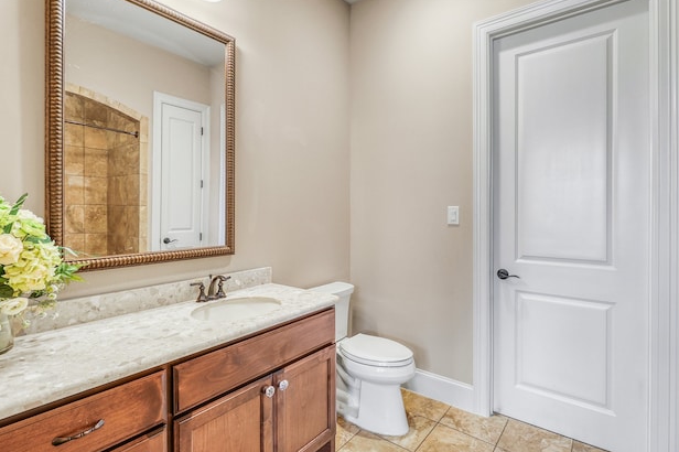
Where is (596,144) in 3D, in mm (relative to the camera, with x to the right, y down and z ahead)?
(1281, -403, 1806)

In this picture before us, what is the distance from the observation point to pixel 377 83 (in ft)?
8.13

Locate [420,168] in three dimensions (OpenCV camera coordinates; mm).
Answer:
(516, -369, 2300)

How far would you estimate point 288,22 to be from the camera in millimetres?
2114

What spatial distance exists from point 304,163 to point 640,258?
5.93ft

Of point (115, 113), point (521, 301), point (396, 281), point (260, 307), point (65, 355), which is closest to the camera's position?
point (65, 355)

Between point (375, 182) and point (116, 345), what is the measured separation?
1846mm

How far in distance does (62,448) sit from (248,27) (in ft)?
6.24

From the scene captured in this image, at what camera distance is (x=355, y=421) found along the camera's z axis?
2020 mm

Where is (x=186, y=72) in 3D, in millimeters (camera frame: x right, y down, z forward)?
(-706, -710, 1653)

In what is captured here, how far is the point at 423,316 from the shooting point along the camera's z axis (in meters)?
2.32

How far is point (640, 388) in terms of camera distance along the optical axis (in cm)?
172

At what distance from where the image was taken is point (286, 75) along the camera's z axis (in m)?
2.11

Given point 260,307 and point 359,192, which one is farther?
point 359,192

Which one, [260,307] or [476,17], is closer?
[260,307]

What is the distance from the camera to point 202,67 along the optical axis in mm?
1702

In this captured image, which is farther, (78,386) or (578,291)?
(578,291)

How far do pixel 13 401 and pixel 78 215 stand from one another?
2.43 feet

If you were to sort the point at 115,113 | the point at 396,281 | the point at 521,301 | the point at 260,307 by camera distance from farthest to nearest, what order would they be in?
the point at 396,281
the point at 521,301
the point at 260,307
the point at 115,113

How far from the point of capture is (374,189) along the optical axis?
2.52 meters

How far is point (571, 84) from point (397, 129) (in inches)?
38.1

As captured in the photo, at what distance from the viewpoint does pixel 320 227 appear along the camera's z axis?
7.78ft

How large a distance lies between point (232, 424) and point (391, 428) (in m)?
1.06
